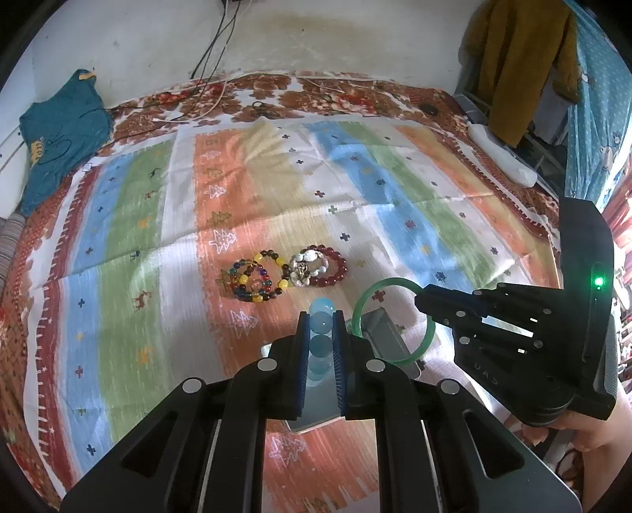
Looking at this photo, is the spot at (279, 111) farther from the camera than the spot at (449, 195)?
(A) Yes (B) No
(A)
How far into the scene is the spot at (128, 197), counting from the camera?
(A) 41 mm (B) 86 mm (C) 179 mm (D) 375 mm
(D)
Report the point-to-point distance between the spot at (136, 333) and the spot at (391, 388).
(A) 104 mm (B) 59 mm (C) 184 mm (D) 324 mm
(D)
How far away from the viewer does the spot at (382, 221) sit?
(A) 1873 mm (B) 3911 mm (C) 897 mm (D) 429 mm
(D)
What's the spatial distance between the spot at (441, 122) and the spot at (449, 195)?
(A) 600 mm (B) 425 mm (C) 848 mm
(A)
